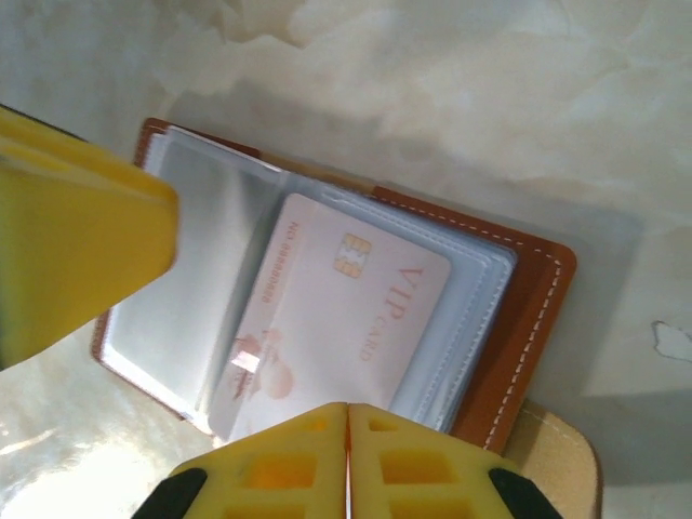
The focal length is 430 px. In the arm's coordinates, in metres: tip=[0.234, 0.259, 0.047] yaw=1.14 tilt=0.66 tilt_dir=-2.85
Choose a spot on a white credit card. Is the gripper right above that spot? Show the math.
White credit card: pixel (347, 292)
Where the gripper would land: (388, 397)
Gap right in the picture ≈ -0.012 m
Gap up in the picture ≈ 0.029 m
Picture right, in the arm's axes = (cos(yaw), sin(yaw)) = (cos(1.14), sin(1.14)) = (0.418, 0.909)
Picture up, in the arm's axes = (-sin(yaw), cos(yaw)) = (-0.909, 0.418)
Move = gap right × picture right + gap up × picture up = -0.012 × (0.418, 0.909) + 0.029 × (-0.909, 0.418) = (-0.031, 0.001) m
Target = tip + move = (0.234, 0.259) + (-0.031, 0.001) = (0.203, 0.260) m
Distance to move = √((-0.031)² + 0.001²) = 0.031 m
Lined up (within 0.02 m)? 0.031 ≥ 0.02, so no
